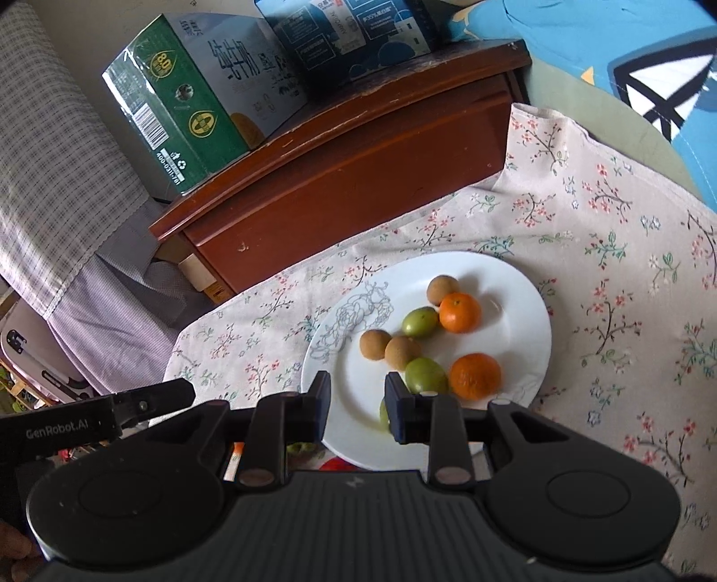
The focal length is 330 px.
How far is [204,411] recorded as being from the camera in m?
0.081

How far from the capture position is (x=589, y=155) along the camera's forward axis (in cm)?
20.7

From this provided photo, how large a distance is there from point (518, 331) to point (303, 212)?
10.79 inches

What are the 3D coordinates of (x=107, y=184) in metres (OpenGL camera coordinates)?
(-0.492, 0.233, -0.502)

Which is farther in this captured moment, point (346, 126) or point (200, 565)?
point (346, 126)

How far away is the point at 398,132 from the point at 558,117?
0.171m

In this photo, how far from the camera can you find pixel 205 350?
43.0 cm

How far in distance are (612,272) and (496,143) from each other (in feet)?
0.659

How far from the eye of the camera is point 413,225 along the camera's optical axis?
1.272 ft

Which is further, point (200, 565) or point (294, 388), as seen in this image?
point (294, 388)

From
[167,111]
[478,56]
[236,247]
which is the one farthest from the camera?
[236,247]

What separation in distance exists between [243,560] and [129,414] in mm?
150

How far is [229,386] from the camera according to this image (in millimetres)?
352

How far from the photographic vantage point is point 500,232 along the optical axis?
31.4 cm

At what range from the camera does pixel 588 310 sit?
0.211 meters

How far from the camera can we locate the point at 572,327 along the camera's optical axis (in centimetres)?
21.0

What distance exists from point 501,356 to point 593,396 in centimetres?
7.4

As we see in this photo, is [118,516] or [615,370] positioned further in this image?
[615,370]

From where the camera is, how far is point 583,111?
20.7 cm

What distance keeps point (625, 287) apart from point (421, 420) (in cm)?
22.7

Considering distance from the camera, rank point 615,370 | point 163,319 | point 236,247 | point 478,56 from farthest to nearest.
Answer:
point 163,319, point 236,247, point 478,56, point 615,370

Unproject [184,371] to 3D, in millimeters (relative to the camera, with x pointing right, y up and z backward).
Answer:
(-237, -98, -415)

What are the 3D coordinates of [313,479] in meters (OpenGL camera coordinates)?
(-0.008, -0.033, -0.056)
